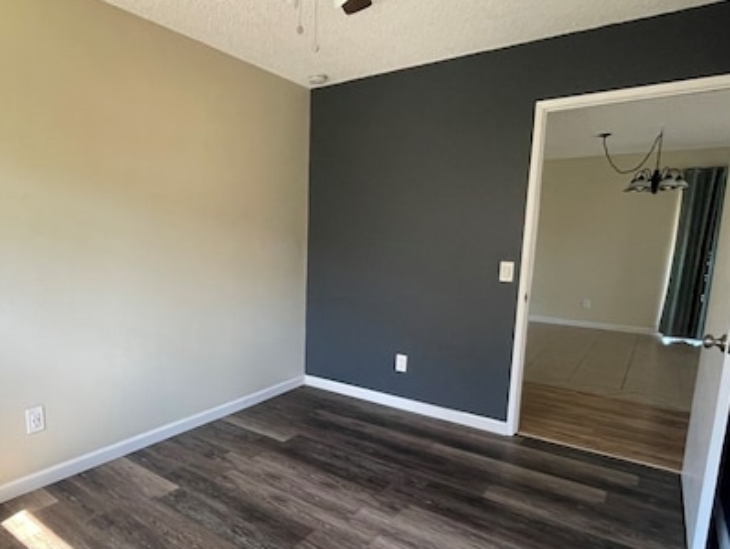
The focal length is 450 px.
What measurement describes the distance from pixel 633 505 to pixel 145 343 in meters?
2.70

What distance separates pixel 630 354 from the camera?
5726 mm

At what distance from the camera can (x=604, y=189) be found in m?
7.39

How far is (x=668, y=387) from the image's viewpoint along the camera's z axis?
14.6ft

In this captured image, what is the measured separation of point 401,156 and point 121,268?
6.76 feet

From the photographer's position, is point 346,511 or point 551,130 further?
point 551,130

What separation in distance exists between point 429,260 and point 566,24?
4.91ft

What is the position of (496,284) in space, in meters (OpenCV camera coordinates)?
(0.81, 0.09, 3.11)

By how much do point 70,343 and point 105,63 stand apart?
144cm

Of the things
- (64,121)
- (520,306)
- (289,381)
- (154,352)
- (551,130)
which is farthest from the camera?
(551,130)

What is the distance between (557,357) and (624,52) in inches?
133

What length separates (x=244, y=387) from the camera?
3.23m

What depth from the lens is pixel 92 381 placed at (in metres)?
2.20

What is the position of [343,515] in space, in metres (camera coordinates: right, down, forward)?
(-0.12, 1.14, 2.04)

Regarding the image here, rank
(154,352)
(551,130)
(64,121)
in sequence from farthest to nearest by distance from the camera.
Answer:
(551,130), (154,352), (64,121)

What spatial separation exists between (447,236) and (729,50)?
1576 mm

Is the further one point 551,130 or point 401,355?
point 551,130

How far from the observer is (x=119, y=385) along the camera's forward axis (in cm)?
234

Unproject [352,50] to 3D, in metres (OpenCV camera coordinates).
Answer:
(-0.12, -1.37, 2.96)

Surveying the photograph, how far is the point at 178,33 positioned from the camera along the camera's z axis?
259cm

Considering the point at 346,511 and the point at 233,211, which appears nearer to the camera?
the point at 346,511

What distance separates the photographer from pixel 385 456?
2.66 metres

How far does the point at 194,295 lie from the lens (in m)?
2.79
